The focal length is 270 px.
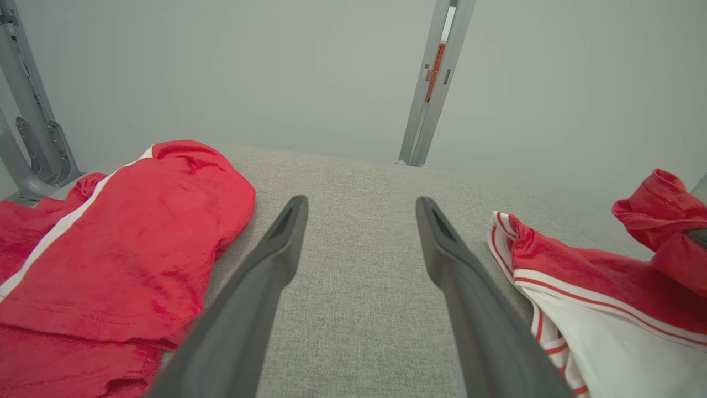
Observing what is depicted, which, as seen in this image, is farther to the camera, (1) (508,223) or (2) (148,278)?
(1) (508,223)

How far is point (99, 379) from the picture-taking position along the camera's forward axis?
14.6 cm

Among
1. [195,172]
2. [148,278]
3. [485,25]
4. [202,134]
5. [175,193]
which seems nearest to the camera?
[148,278]

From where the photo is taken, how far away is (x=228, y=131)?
0.744m

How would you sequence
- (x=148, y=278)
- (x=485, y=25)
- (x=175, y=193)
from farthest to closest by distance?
(x=485, y=25) > (x=175, y=193) > (x=148, y=278)

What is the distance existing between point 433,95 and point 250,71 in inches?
18.27

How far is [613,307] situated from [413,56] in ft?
1.988

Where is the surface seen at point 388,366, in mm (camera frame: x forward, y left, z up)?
(182, -25, -121)

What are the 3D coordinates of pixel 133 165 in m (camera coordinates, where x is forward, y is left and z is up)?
(0.279, 0.231, 0.026)

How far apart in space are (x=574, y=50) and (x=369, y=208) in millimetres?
693

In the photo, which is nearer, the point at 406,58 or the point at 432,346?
the point at 432,346

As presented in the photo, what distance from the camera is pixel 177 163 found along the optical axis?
0.987ft

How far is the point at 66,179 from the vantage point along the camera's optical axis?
0.783m

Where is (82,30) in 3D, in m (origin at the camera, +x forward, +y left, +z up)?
(0.605, 0.647, 0.384)

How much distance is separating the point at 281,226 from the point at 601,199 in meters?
0.602

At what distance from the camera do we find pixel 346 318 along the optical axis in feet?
0.675

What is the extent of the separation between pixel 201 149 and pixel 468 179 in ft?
1.319

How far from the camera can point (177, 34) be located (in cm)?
61.7

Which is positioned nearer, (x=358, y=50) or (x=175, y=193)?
(x=175, y=193)

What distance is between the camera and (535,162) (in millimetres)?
780

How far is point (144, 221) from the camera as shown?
0.741 feet

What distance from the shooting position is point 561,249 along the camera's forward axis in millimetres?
240

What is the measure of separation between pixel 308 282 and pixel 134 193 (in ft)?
0.601
